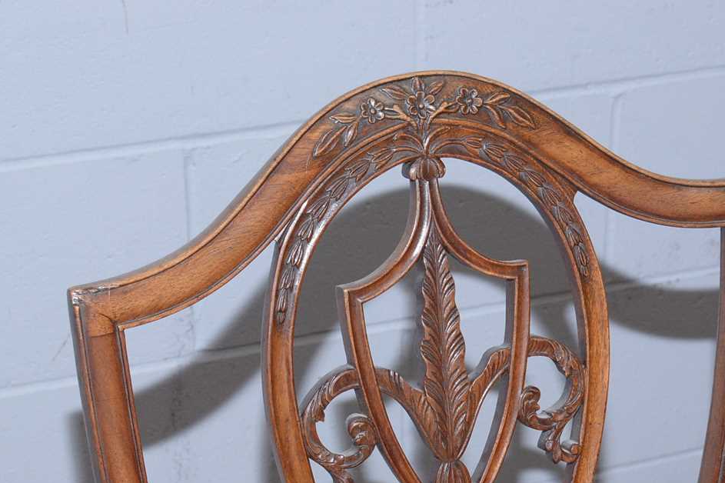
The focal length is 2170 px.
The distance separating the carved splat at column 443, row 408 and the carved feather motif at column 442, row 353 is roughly four centimetres.
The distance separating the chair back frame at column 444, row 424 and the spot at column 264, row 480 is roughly seventy-nine centimetres.
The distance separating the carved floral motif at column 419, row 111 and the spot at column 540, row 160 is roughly ten centimetres.
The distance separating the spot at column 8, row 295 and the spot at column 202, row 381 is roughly twenty-three centimetres.
